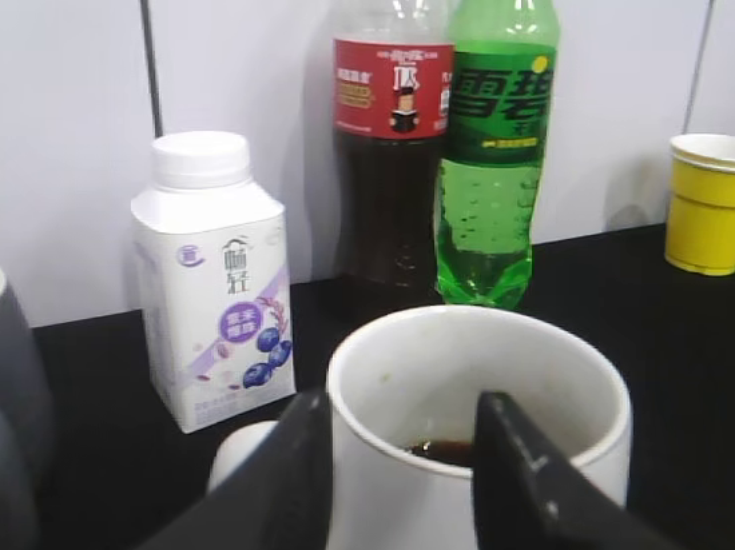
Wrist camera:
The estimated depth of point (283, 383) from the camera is 31.4 cm.
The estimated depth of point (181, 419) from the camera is 29.3 cm.
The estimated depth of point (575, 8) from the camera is 44.2 cm.
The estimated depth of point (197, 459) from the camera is 27.7 cm.
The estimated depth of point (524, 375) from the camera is 21.1 cm.
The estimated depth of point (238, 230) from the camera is 27.4 cm.
